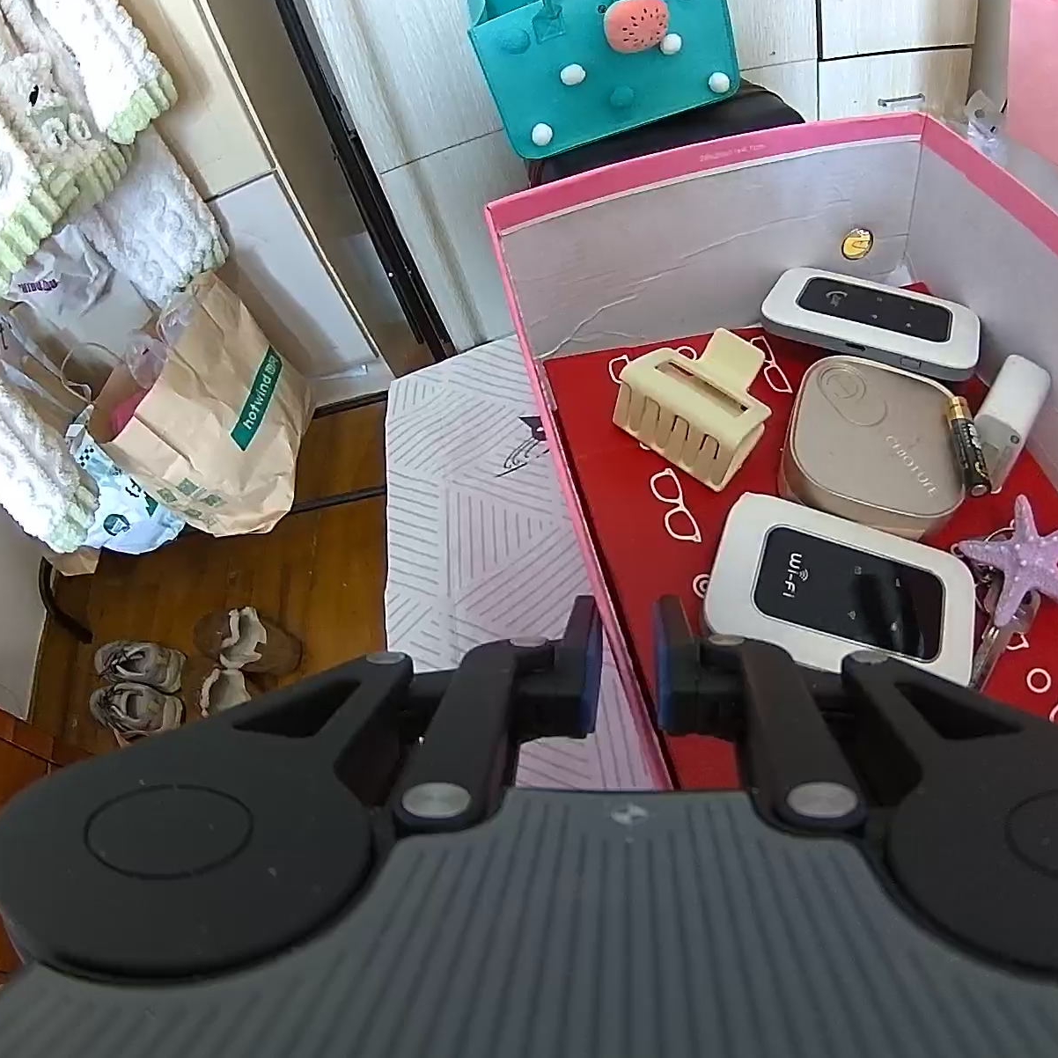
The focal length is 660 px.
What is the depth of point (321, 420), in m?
1.22
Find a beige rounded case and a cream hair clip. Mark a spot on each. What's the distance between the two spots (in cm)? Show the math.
Beige rounded case: pixel (871, 460), depth ≈ 23.2 cm
Cream hair clip: pixel (691, 416), depth ≈ 23.3 cm
Difference in the image plane ≈ 7.0 cm
Depth difference = 23.3 - 23.2 = 0.1 cm
Straight-line distance = √(difference in the image plane² + depth difference²) = √(7.0² + 0.1²) = 7.0 cm
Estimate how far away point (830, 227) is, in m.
0.29
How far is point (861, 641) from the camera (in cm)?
19.9
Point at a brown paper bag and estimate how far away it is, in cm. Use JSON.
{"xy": [211, 425], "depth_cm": 81.2}
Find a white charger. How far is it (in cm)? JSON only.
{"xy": [1012, 412], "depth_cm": 22.4}
